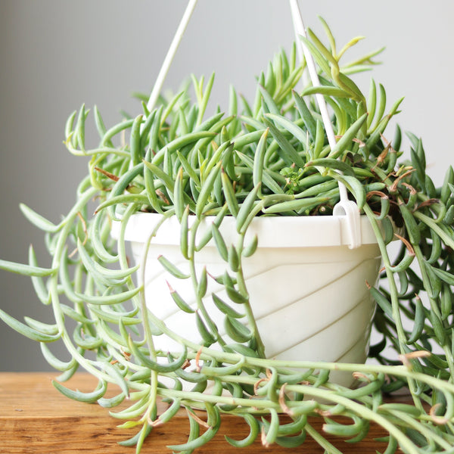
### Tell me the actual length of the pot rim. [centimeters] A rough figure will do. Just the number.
14

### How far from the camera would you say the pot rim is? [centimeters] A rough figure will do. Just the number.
46

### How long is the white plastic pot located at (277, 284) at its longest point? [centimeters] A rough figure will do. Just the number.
15

